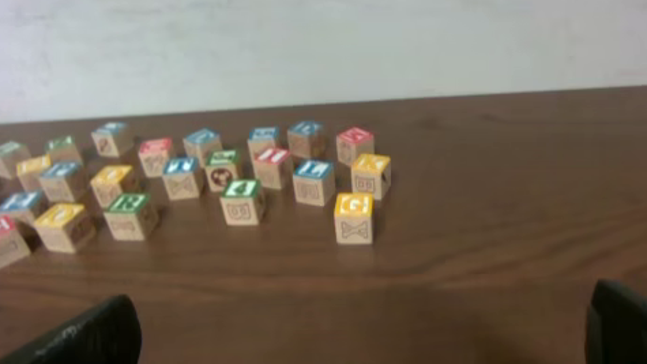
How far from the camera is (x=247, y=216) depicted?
39.7 centimetres

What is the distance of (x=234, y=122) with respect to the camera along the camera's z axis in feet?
1.948

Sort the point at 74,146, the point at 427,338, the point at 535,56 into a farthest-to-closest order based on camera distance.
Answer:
the point at 535,56, the point at 74,146, the point at 427,338

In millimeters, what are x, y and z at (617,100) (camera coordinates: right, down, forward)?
(380, -106, 540)

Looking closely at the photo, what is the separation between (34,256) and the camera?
1.298ft

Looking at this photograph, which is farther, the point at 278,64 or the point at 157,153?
the point at 278,64

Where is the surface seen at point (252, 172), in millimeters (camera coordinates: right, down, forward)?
(-75, -11, 480)

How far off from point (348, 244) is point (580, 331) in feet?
0.578

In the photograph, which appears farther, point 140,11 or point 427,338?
point 140,11

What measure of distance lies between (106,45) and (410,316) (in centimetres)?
52.8

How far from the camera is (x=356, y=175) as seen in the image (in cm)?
41.1

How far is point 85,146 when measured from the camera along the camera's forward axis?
1.874ft

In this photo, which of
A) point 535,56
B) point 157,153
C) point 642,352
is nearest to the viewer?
point 642,352

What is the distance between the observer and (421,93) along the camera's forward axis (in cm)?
60.4

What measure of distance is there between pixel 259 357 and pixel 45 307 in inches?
6.98

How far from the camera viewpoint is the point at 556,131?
0.488 m

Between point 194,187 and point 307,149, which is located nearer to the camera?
point 194,187

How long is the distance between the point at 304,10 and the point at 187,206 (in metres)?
0.288

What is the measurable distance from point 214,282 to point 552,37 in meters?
0.509

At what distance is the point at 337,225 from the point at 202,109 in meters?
0.357

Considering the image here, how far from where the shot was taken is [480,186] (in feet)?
1.357

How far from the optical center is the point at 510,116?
530mm

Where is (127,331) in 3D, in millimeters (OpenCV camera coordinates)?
(-39, 30, 92)
